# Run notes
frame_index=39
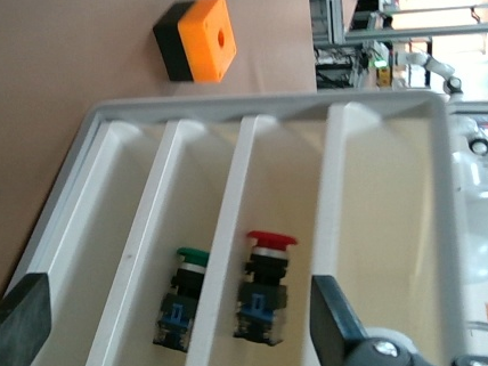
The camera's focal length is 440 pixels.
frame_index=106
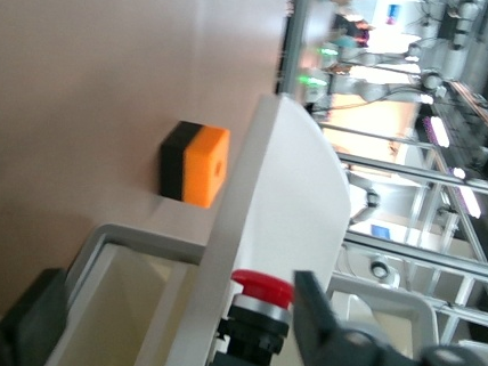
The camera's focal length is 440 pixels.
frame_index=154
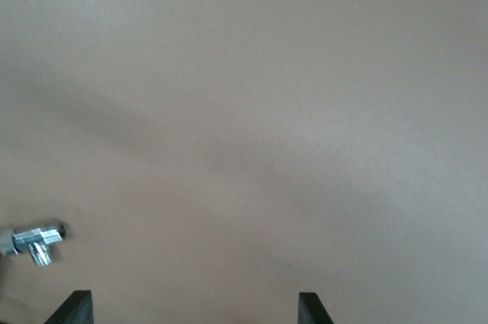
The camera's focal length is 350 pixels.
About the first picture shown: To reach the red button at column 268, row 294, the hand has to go right.
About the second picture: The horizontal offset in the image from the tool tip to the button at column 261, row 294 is 3.4 cm to the right.
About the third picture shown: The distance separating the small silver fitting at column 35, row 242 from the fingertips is 24.8 cm.
